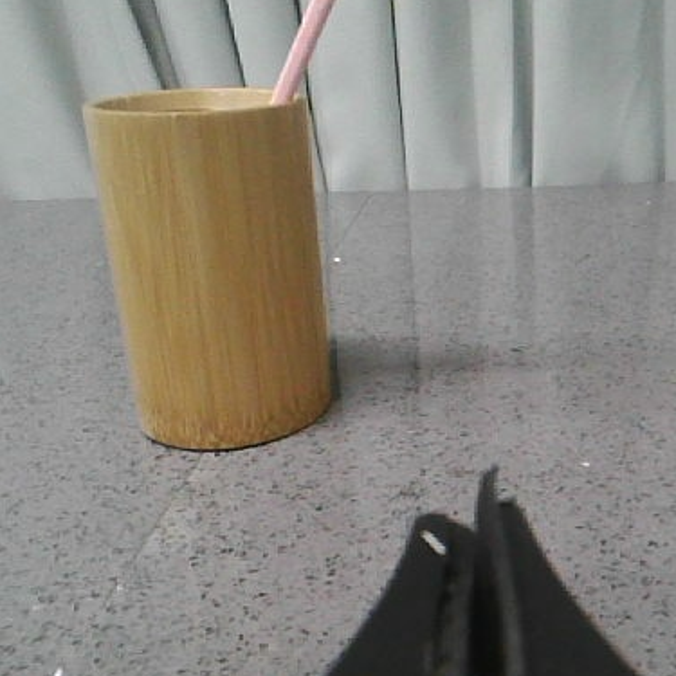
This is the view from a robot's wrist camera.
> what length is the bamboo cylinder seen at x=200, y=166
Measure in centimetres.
15.0 centimetres
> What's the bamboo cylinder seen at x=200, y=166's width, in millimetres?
77 millimetres
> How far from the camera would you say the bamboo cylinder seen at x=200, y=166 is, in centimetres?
31.0 centimetres
